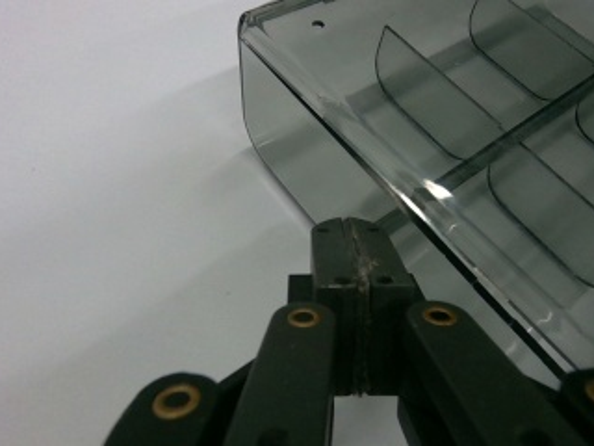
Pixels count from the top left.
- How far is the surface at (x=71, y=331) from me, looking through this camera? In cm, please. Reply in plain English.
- From the lens, the surface at (x=71, y=331) is about 13.8 cm away.
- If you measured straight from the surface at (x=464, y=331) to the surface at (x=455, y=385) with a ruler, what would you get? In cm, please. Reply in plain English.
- The 3D distance between the surface at (x=464, y=331) and the surface at (x=455, y=385) comes to 1.4 cm.
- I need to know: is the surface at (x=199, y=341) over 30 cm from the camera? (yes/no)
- no
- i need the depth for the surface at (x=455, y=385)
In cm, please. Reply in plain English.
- From where the picture was taken, the surface at (x=455, y=385) is about 5.5 cm away.
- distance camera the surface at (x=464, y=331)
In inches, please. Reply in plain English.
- The distance between the lens and the surface at (x=464, y=331) is 2.6 in.
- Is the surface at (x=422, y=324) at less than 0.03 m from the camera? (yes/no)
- no
